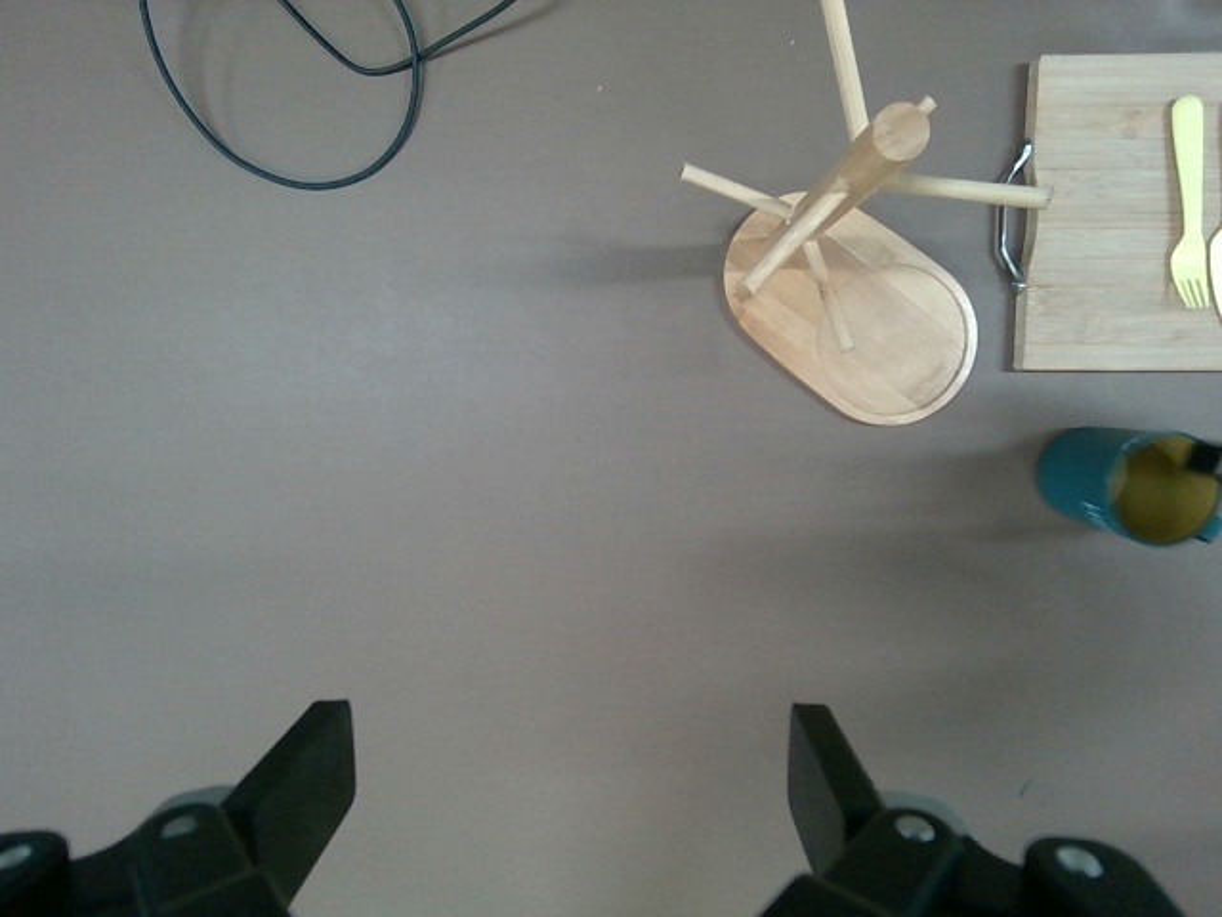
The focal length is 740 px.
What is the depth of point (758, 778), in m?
0.640
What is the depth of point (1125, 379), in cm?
59.9
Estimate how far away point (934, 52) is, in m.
0.577
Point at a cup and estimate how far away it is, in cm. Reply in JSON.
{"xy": [1156, 491], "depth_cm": 55.4}
